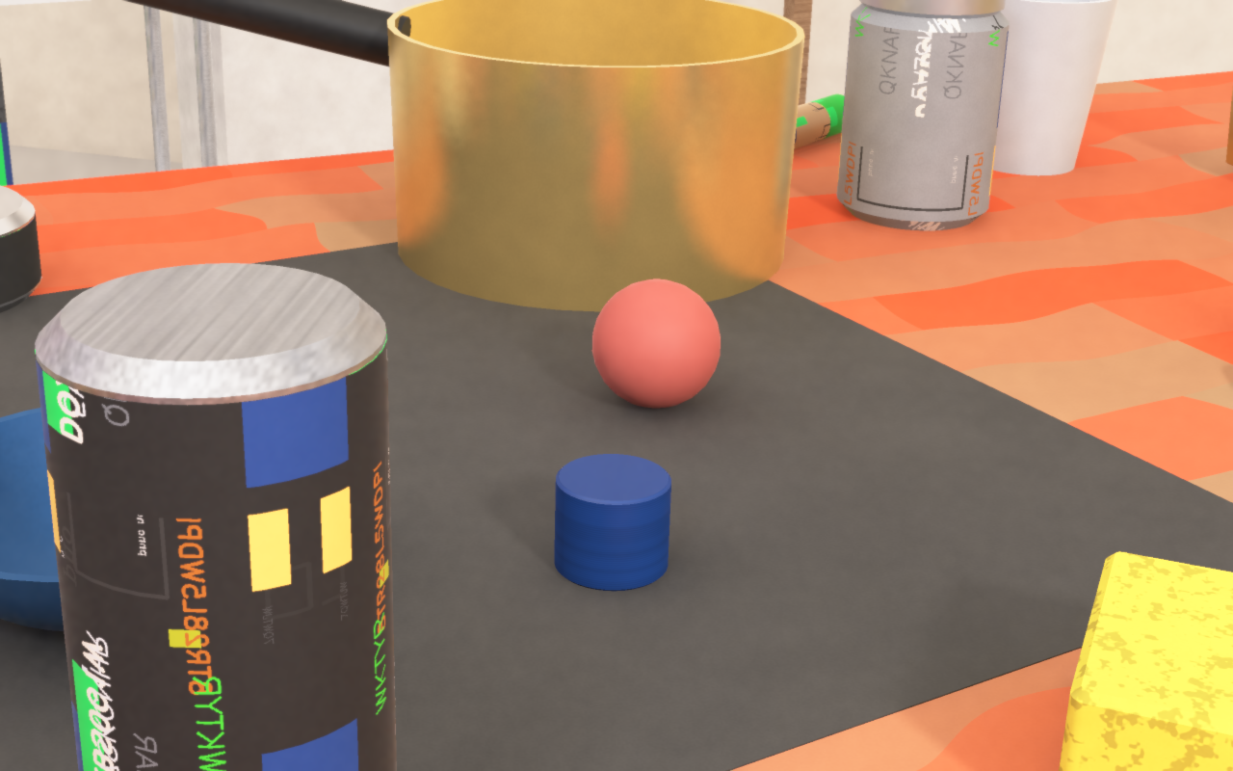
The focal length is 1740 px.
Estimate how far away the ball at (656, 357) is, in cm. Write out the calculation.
True size ≈ 4.1 cm
Edges: (656, 279), (656, 407)
Apparent size = 407 − 279 = 128 px
Distance from the camera = focal length × true size / apparent size = 1740 × 4.1 / 128 = 55.7 cm
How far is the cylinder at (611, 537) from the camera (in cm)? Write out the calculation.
True size ≈ 3.8 cm
Edges: (611, 590), (613, 454)
Apparent size = √((613 − 611)² + (590 − 454)²) = 136 px
Distance from the camera = focal length × true size / apparent size = 1740 × 3.8 / 136 = 48.6 cm
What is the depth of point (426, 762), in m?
0.39
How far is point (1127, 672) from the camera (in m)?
0.36
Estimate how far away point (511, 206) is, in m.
0.66
